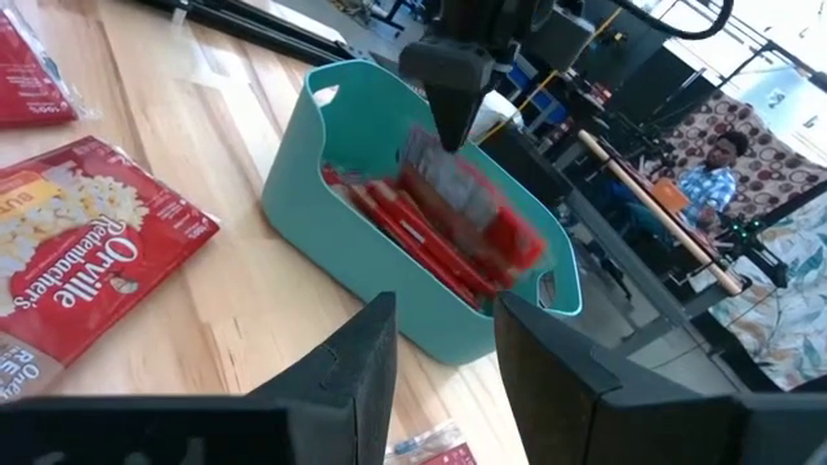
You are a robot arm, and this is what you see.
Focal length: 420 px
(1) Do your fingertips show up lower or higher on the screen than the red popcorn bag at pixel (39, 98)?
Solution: Lower.
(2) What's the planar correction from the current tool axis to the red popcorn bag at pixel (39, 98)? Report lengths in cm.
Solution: Left: 25.3 cm, up: 4.4 cm.
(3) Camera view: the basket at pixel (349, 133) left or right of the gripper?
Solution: Left.
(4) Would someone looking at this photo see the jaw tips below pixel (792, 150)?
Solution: Yes.
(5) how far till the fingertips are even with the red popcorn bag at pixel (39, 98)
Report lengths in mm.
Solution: 186 mm.
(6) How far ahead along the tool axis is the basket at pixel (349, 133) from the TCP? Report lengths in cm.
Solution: 35.1 cm.
